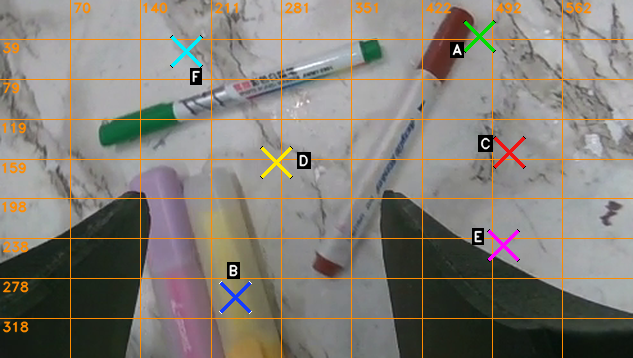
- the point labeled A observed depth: 9 in.
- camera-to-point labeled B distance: 9 in.
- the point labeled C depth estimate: 9 in.
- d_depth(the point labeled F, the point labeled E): 2 in.
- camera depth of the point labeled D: 10 in.
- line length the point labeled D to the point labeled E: 4 in.
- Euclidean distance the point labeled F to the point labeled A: 6 in.
